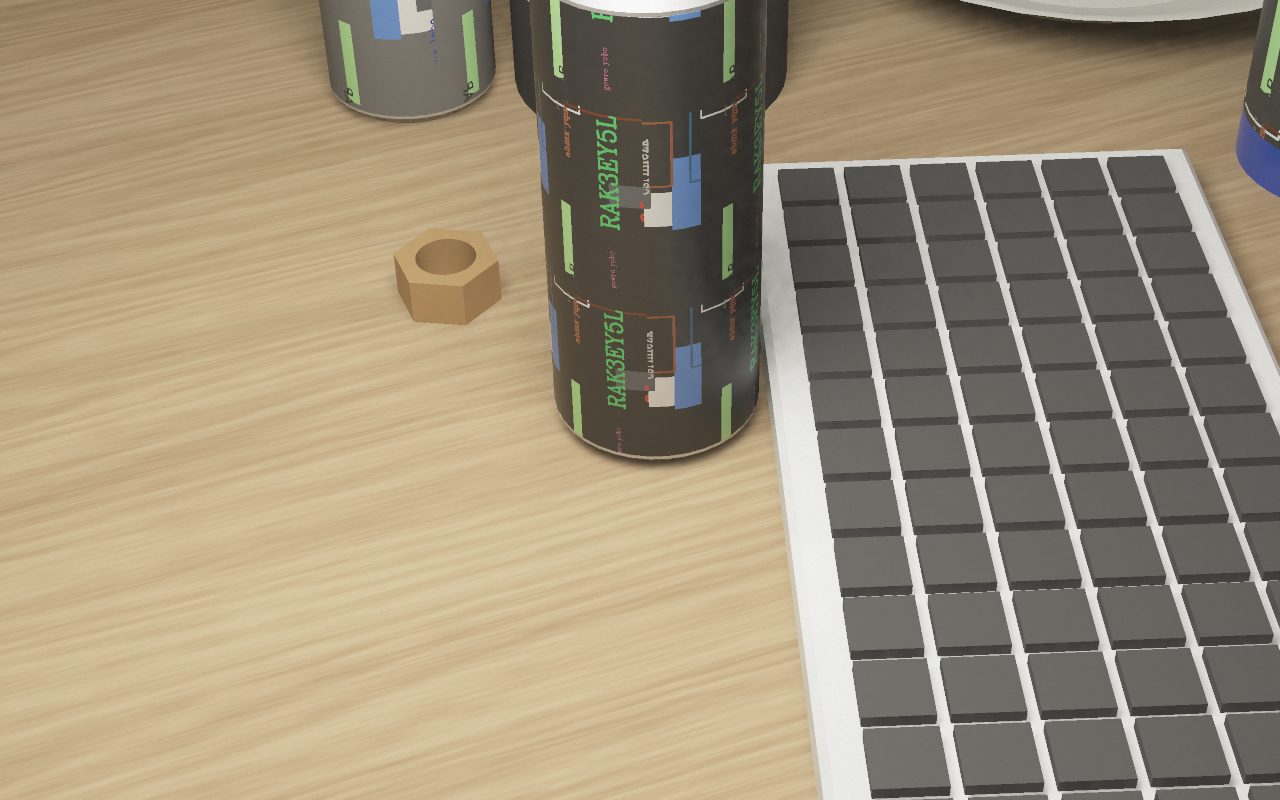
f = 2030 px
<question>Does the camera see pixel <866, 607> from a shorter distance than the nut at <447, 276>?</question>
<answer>yes</answer>
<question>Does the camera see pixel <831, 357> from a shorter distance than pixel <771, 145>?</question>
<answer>yes</answer>
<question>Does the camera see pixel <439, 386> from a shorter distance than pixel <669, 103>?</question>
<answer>no</answer>
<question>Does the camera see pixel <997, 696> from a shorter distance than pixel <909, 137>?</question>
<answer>yes</answer>
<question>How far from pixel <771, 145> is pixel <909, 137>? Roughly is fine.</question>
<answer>4 cm</answer>
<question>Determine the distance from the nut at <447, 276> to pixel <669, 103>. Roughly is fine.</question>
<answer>13 cm</answer>
